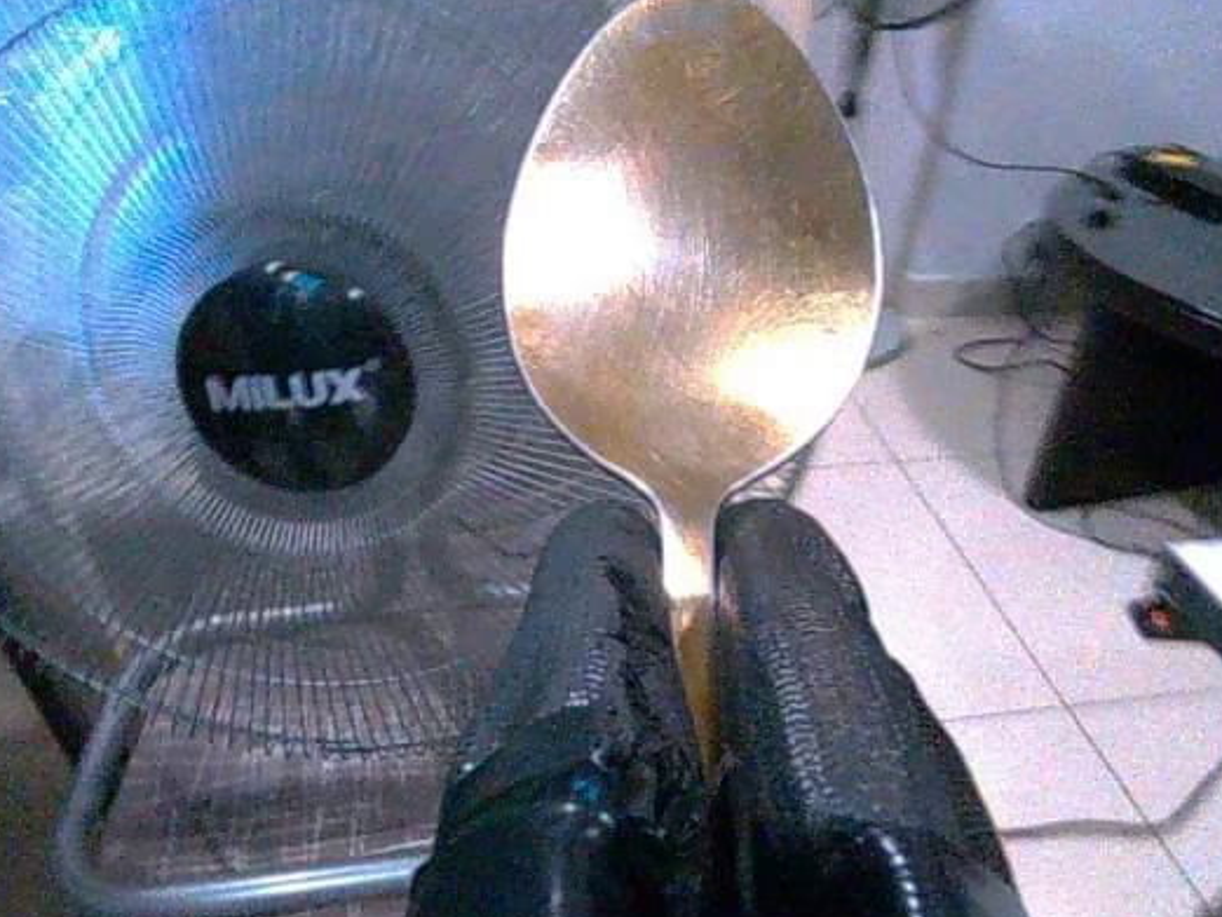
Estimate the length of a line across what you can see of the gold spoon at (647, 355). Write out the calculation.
Physical span ~ 4.1 cm
Opposite edges: (505, 302), (826, 422)
Span in the image = sqrt((826 - 505)**2 + (422 - 302)**2) = 343 px
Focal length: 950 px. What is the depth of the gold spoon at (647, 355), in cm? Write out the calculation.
Distance from the camera = focal length * physical span / span in the image = 950 * 4.1 / 343 = 11.4 cm
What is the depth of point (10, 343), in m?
0.34
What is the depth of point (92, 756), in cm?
54.7
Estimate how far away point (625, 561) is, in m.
0.08
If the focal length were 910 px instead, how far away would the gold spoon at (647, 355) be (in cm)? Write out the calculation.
Distance from the camera = focal length * physical span / span in the image = 910 * 4.1 / 343 = 10.9 cm
